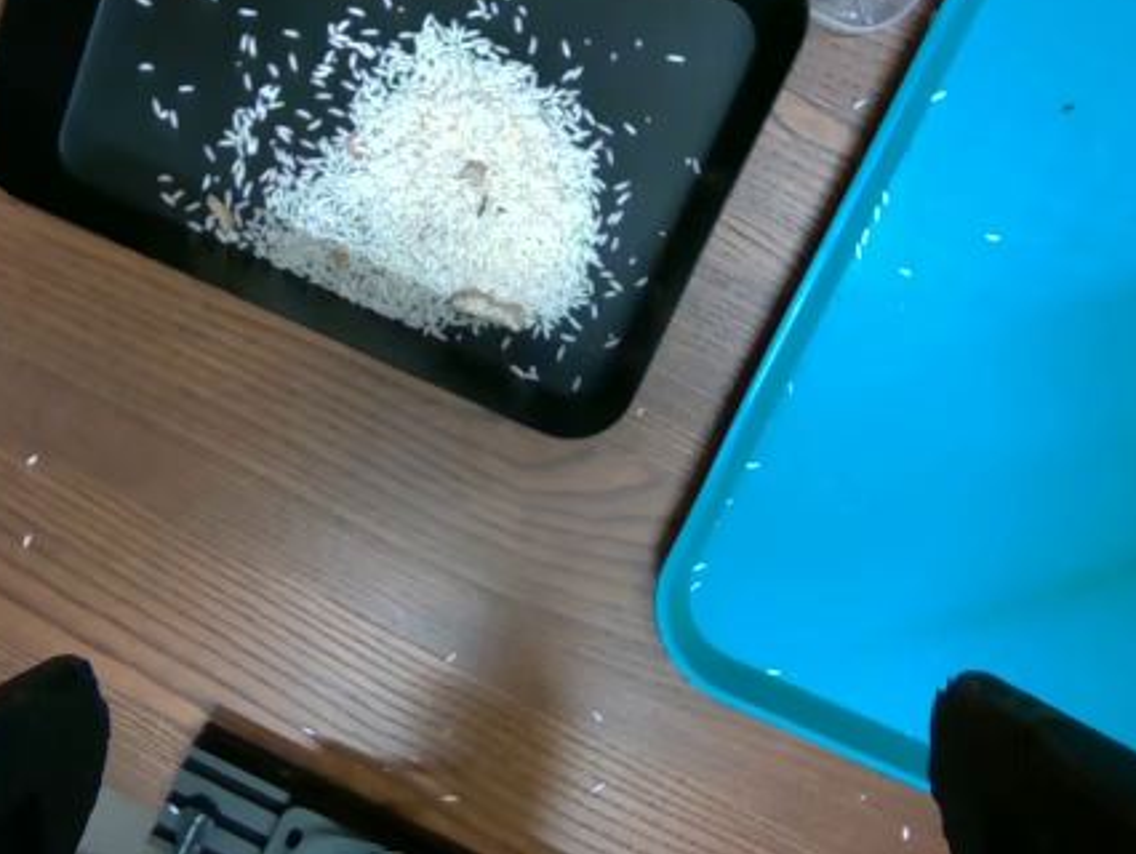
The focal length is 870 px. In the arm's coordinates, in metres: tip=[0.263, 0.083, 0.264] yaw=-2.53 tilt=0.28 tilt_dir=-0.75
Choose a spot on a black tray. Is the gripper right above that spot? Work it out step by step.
Black tray: pixel (78, 166)
Going straight down, the gripper lands at: (562, 368)
Gap right in the image ≈ -0.201 m
Gap up in the image ≈ 0.081 m
Image right, in the arm's axes = (cos(yaw), sin(yaw)) = (cos(-2.53), sin(-2.53)) = (-0.819, -0.574)
Image up, in the arm's axes = (-sin(yaw), cos(yaw)) = (0.574, -0.819)
Move = gap right × image right + gap up × image up = -0.201 × (-0.819, -0.574) + 0.081 × (0.574, -0.819) = (0.211, 0.049) m
New position = tip + move = (0.263, 0.083) + (0.211, 0.049) = (0.474, 0.132) m
Distance to move = √(0.211² + 0.049²) = 0.217 m
Lined up (within 0.02 m)? 0.217 ≥ 0.02, so no
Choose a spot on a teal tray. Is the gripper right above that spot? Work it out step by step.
Teal tray: pixel (1038, 487)
Going straight down, the gripper lands at: (562, 368)
Gap right in the image ≈ 0.196 m
Gap up in the image ≈ -0.046 m
Image right, in the arm's axes = (cos(yaw), sin(yaw)) = (cos(-2.53), sin(-2.53)) = (-0.819, -0.574)
Image up, in the arm's axes = (-sin(yaw), cos(yaw)) = (0.574, -0.819)
Move = gap right × image right + gap up × image up = 0.196 × (-0.819, -0.574) + (-0.046) × (0.574, -0.819) = (-0.187, -0.075) m
New position = tip + move = (0.263, 0.083) + (-0.187, -0.075) = (0.076, 0.008) m
Distance to move = √((-0.187)² + (-0.075)²) = 0.201 m
Lined up (within 0.02 m)? 0.201 ≥ 0.02, so no
